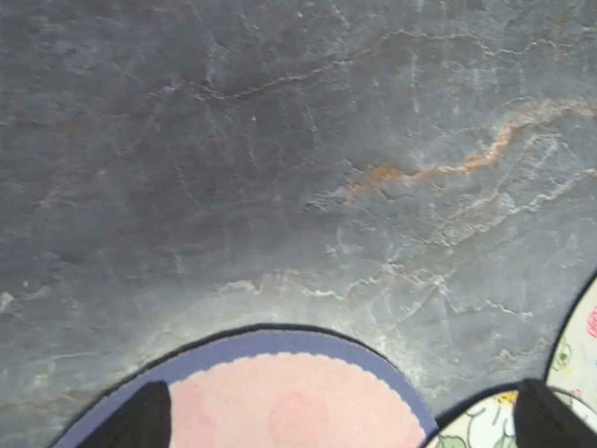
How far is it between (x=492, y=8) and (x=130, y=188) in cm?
16.0

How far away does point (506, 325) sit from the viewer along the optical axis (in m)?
0.18

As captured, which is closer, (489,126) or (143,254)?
(143,254)

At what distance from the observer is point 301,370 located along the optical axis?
0.16 meters

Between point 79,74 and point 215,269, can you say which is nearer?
point 79,74

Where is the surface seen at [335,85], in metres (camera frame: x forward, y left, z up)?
(0.144, -0.015, 0.050)

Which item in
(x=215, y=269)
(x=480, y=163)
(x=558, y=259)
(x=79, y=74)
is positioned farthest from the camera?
(x=558, y=259)

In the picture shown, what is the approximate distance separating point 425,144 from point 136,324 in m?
0.13

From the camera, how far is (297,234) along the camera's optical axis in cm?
15.0

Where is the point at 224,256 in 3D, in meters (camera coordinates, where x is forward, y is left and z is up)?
(0.145, 0.026, -0.010)

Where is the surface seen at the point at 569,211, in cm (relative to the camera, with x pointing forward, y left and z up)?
(18.4, -13.6, 0.6)

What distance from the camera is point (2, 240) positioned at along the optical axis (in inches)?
5.00

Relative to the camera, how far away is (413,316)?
170 millimetres

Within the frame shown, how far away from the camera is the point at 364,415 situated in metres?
0.17

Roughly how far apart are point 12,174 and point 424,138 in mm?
144

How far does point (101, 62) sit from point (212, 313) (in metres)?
0.09

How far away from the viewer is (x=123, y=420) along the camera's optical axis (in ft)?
0.29

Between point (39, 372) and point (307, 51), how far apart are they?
134 millimetres

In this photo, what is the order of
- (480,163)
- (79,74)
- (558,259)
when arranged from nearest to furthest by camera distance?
(79,74) → (480,163) → (558,259)

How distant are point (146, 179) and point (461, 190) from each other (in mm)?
127

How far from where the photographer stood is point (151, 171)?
13.3cm

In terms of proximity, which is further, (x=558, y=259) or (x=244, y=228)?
(x=558, y=259)

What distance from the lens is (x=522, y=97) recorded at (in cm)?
16.6
